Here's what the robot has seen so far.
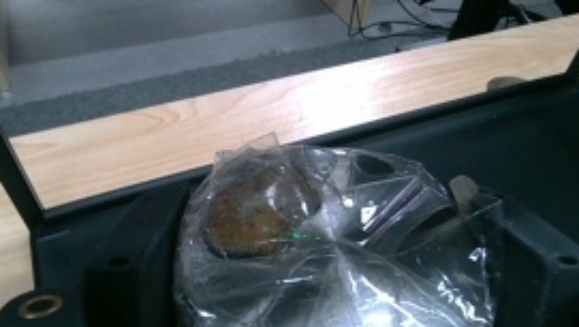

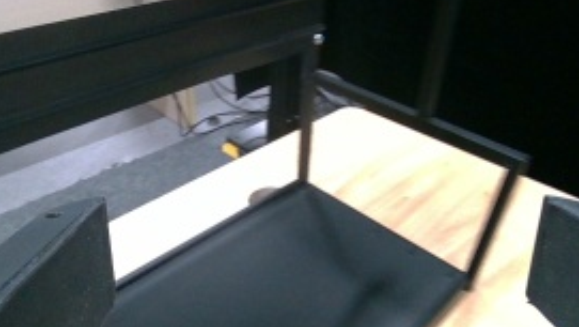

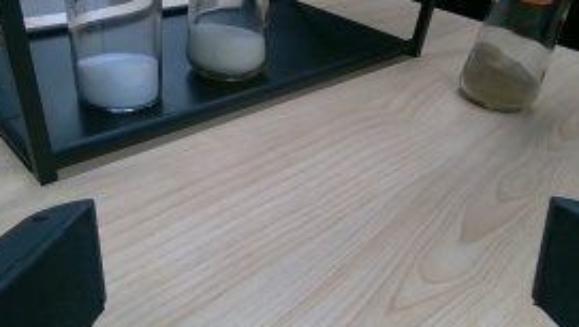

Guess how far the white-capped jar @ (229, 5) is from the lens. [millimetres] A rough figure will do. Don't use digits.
three hundred fifty-three millimetres
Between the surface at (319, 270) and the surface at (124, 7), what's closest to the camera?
the surface at (319, 270)
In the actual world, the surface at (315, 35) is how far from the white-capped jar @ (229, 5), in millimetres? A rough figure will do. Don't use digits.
one hundred seventy-one millimetres
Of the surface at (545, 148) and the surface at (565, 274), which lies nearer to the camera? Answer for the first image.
the surface at (565, 274)
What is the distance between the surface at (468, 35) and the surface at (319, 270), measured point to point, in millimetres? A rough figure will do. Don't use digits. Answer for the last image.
four hundred ninety-seven millimetres
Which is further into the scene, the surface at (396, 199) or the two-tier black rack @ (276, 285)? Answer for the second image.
the surface at (396, 199)
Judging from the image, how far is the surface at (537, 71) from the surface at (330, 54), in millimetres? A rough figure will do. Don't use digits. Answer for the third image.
one hundred eighty millimetres
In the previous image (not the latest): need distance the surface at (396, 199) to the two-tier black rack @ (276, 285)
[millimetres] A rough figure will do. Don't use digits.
one hundred ninety millimetres
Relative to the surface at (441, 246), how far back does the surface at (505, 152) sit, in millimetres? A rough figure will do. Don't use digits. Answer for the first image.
two hundred thirty-six millimetres
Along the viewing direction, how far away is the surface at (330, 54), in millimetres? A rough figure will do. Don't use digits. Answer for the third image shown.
four hundred fifty-nine millimetres
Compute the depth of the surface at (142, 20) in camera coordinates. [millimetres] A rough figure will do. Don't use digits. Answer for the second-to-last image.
two hundred eighty-one millimetres
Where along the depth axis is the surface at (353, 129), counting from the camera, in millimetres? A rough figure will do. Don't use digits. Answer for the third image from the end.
three hundred sixteen millimetres
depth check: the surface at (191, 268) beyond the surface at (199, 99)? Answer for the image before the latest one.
no
